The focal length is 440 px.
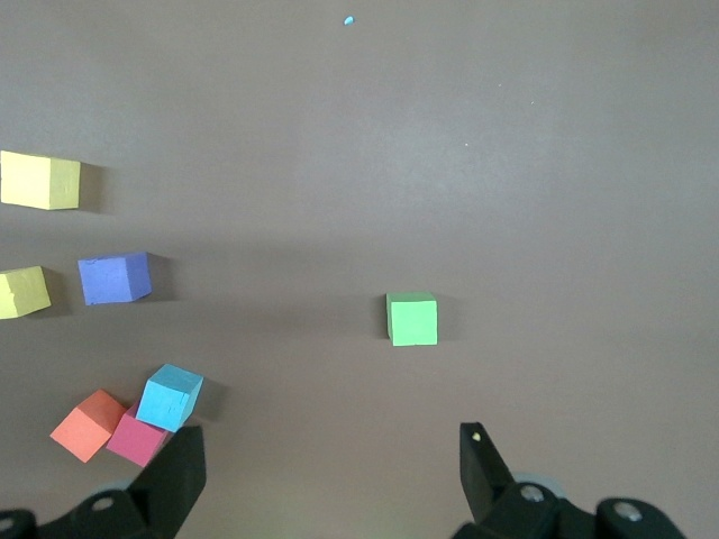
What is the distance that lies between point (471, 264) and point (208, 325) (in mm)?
386

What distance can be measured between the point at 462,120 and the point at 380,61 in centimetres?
13.3

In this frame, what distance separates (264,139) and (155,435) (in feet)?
1.415

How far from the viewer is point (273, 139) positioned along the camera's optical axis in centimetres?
58.2

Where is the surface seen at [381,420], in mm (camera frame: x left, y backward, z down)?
(-29, -652, 224)

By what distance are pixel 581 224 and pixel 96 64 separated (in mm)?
688

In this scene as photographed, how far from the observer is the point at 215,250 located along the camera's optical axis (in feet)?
1.995

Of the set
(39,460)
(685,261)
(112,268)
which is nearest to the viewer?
(112,268)

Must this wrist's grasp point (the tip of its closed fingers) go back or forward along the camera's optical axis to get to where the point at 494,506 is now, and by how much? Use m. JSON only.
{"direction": "back", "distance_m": 0.059}

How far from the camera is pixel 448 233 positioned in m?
0.605

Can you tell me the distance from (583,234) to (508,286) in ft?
0.417

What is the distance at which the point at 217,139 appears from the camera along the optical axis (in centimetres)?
58.2

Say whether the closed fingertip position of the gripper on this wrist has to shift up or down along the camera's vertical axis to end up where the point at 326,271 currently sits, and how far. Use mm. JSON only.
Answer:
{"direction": "up", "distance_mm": 60}

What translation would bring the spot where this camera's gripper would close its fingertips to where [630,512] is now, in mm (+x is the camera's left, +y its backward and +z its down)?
(-69, 70, -7)

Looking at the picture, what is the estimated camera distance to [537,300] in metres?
0.622

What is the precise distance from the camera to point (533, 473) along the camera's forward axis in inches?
26.26

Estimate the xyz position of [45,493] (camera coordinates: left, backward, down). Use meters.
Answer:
(0.492, -0.670, 0.346)

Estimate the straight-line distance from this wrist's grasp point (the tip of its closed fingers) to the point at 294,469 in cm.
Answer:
56.6

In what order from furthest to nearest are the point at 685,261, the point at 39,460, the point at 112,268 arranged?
the point at 39,460 > the point at 685,261 > the point at 112,268

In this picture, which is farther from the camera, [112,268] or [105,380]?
[105,380]

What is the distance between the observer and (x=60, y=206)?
55.9 centimetres

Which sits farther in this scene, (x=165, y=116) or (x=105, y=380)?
(x=105, y=380)

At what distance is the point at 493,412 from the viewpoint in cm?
65.0

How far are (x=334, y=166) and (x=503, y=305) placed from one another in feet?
1.016

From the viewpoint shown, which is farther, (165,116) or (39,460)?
(39,460)

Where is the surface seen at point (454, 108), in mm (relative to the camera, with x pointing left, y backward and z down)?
(-123, -577, -217)

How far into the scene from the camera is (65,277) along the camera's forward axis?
614mm
